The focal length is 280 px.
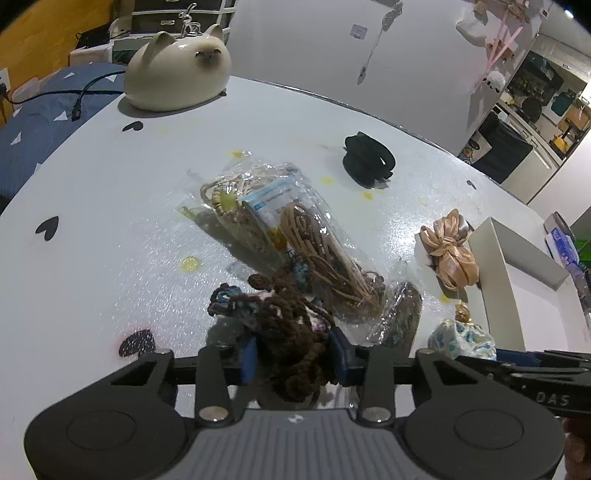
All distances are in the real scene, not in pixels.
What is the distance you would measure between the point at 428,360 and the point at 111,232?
246 millimetres

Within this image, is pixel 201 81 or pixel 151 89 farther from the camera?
pixel 201 81

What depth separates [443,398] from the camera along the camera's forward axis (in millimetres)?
61

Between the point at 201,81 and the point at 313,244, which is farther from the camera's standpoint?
the point at 201,81

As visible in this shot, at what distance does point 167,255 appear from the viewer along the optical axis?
207 mm

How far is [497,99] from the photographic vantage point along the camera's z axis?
2.537 ft

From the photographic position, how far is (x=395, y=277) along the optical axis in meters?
0.26

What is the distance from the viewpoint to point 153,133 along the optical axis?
0.929ft

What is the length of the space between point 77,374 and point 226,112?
1.219 feet

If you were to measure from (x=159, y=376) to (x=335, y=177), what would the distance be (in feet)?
0.99

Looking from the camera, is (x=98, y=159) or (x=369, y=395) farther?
(x=98, y=159)

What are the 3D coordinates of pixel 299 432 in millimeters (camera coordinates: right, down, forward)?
(1, 37, 55)

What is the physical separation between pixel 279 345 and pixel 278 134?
12.09 inches

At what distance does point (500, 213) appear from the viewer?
0.45 meters

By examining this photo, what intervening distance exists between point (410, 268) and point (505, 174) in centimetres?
146.8

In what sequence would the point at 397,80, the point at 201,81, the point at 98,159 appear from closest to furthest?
the point at 98,159, the point at 201,81, the point at 397,80

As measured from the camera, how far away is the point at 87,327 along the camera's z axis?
0.16 metres

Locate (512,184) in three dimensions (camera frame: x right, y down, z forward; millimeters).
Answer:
(1876, -736, 1738)

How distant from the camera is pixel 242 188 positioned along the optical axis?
21.9 cm

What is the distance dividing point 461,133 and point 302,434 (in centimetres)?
137.8

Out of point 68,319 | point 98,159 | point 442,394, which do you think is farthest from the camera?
point 98,159

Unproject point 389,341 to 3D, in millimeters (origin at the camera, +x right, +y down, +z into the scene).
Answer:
(74, 56, 200)

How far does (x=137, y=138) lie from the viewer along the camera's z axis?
10.73 inches
